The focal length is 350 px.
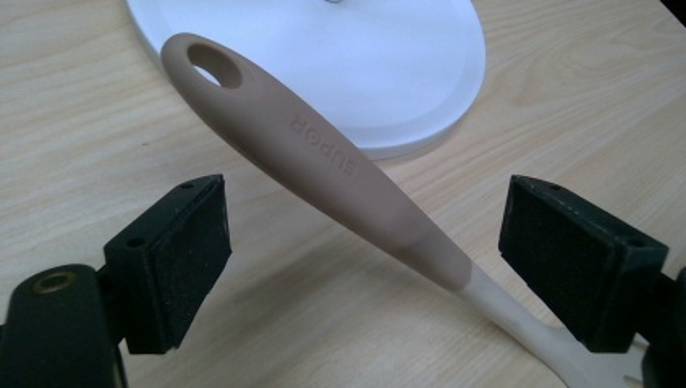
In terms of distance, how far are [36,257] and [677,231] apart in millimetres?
344

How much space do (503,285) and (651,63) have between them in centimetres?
29.1

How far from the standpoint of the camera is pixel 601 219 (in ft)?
0.251

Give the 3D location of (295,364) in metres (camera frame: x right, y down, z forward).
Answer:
(-0.018, 0.064, 0.132)

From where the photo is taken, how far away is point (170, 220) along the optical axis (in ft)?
0.244

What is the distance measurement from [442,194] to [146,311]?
149mm

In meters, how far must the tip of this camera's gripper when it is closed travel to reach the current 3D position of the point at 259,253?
0.059

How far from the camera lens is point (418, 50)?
8.20 inches

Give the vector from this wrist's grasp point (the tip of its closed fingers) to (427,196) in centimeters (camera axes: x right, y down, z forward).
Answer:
(3.4, -0.1, 6.9)

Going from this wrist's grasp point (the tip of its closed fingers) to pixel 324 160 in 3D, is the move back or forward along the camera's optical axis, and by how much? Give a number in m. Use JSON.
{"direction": "back", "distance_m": 0.018}

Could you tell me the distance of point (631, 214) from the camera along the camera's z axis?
223 mm

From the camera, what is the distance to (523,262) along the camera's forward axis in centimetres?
9.5

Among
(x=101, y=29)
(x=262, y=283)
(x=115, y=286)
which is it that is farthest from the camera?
(x=101, y=29)

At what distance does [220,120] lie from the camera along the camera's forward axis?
3.37 inches

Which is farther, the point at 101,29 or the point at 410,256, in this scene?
the point at 101,29

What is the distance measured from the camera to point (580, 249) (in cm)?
7.6

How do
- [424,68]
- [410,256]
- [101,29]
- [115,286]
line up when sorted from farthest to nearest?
[424,68] > [101,29] > [410,256] > [115,286]

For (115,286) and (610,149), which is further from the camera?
(610,149)

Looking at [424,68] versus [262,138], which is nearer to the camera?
[262,138]

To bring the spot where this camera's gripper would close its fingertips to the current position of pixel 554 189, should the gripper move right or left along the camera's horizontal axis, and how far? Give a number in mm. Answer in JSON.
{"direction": "right", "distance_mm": 45}

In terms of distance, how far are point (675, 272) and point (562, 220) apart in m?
0.207

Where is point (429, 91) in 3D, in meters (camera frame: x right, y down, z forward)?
(0.049, -0.058, 0.197)

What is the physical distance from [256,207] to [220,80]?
0.224ft

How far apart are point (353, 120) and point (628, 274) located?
0.418ft

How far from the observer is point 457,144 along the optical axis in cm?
20.1

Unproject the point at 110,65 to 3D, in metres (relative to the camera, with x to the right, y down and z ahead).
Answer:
(-0.104, -0.058, 0.156)

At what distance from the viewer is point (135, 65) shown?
0.523ft
